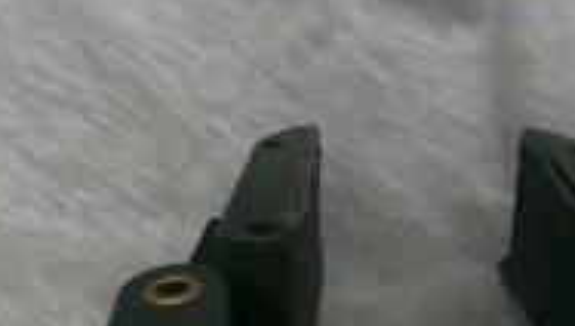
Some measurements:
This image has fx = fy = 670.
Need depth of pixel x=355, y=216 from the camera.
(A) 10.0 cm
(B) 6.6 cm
A
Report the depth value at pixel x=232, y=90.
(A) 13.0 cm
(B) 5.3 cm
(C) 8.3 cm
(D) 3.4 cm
A
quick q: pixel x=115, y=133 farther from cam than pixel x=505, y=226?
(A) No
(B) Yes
B
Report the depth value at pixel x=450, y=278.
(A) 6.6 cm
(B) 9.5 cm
B
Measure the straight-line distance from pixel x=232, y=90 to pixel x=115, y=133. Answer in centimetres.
2.3 cm.
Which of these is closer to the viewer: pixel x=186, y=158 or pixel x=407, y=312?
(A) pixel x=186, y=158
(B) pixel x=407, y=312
B
